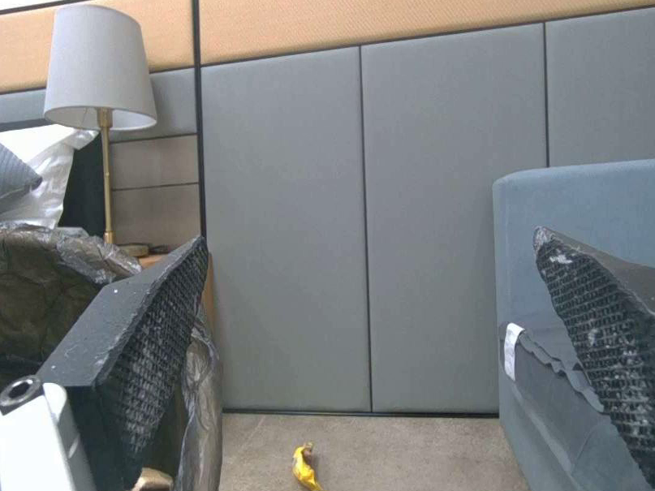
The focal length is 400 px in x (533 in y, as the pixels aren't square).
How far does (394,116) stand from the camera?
1.044 m

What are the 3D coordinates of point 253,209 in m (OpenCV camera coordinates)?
(-0.215, -0.078, 1.164)

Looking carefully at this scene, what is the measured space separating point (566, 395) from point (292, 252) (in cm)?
74.0

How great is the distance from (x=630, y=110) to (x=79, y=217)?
1590 millimetres

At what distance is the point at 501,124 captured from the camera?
3.247ft

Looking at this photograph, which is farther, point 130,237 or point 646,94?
point 130,237

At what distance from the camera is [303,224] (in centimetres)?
113.6

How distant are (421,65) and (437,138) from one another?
0.485ft

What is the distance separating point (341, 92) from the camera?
1.068m

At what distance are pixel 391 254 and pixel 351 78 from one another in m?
0.375

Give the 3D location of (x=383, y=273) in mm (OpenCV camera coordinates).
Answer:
(157, 60, 1102)

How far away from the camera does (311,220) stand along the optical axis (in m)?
1.130

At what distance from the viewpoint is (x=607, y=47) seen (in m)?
0.917

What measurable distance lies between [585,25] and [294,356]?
1.009 metres

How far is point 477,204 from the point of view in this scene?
40.36 inches

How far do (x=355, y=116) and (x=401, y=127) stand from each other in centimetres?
12.5

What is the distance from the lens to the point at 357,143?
42.32 inches

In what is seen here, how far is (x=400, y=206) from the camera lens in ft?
3.507

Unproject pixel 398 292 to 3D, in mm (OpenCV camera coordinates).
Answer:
(197, 99, 1099)
